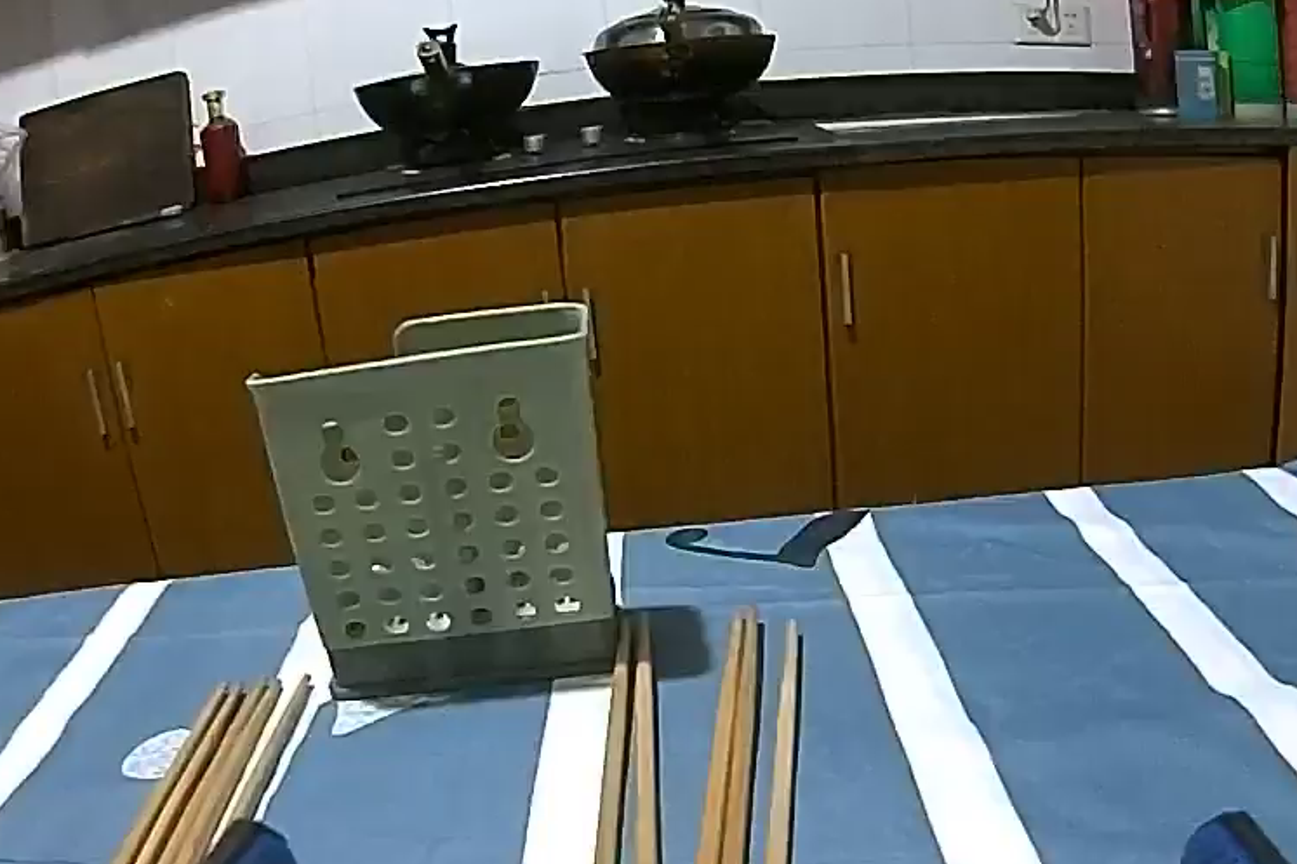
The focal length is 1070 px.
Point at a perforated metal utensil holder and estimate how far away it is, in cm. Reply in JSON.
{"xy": [435, 473], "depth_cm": 40.2}
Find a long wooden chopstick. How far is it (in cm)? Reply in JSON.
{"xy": [783, 748], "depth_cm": 37.9}
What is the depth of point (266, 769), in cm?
38.3
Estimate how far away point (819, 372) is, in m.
1.624
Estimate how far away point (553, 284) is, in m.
1.530
